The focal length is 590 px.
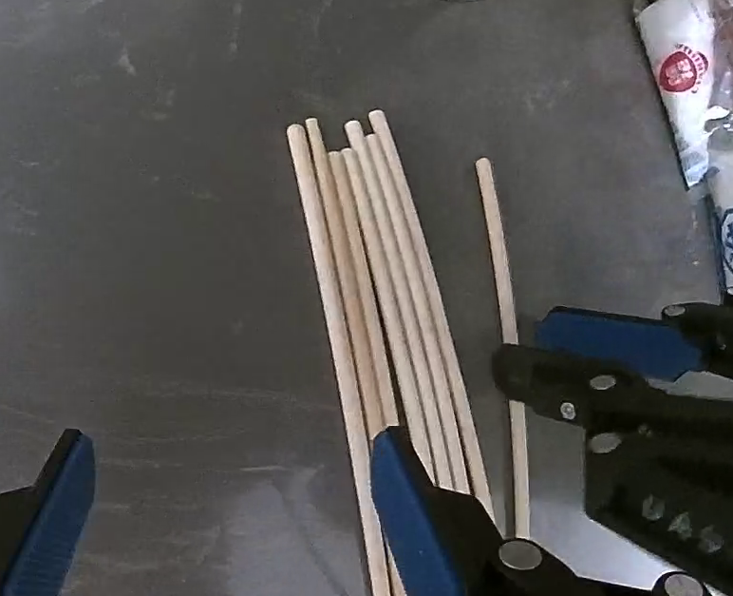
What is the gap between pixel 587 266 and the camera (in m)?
0.228

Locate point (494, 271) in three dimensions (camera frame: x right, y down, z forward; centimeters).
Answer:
(4.4, -0.9, 20.0)

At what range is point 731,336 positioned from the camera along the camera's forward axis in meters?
0.140

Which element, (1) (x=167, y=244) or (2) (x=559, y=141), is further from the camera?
(2) (x=559, y=141)

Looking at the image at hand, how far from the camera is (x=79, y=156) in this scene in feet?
0.436

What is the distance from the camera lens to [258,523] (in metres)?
0.147

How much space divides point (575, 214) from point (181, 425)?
6.77 inches

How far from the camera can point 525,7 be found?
0.236 metres

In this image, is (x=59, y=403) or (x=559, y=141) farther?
(x=559, y=141)

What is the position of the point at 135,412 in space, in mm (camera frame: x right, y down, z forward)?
(-56, 28, 134)

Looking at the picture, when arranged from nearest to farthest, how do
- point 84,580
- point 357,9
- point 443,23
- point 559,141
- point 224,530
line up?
point 84,580
point 224,530
point 357,9
point 443,23
point 559,141

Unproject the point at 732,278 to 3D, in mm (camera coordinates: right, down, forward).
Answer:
(211, -10, 288)

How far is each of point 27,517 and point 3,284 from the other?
0.069 meters

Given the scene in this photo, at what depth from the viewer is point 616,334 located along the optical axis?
0.159 meters

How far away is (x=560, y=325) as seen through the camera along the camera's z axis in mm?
177

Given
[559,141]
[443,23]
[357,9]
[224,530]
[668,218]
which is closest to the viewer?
[224,530]

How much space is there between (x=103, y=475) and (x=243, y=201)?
0.081m

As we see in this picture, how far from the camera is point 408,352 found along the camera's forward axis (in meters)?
0.174

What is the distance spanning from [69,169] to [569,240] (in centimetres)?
18.1

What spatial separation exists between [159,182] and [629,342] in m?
0.136

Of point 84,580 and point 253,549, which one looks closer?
point 84,580

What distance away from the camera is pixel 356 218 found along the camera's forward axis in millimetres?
171

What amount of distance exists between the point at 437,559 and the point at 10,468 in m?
0.101
